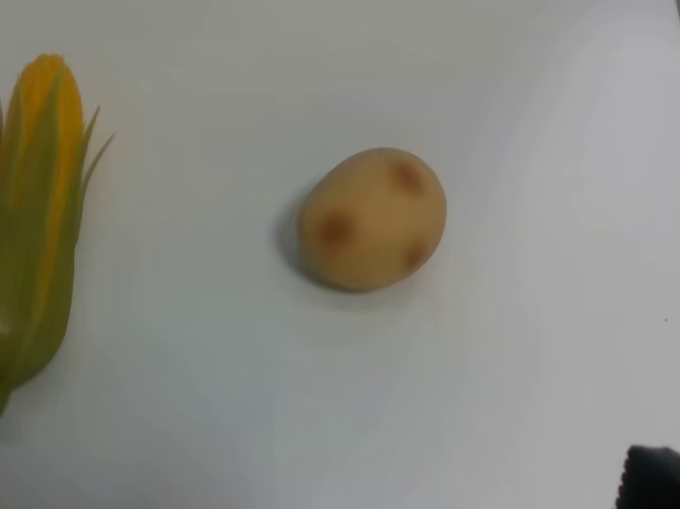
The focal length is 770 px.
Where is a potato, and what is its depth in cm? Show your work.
Position in the image: (372, 220)
Edge pixels: (318, 276), (427, 166)
Span in pixels = √((427 − 318)² + (276 − 166)²) = 155 px
Actual span ≈ 7.5 cm
Depth = focal length × actual span / span in pixels = 770 × 7.5 / 155 = 37.3 cm
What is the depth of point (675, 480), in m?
0.11
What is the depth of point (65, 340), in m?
0.38
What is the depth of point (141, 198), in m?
0.42
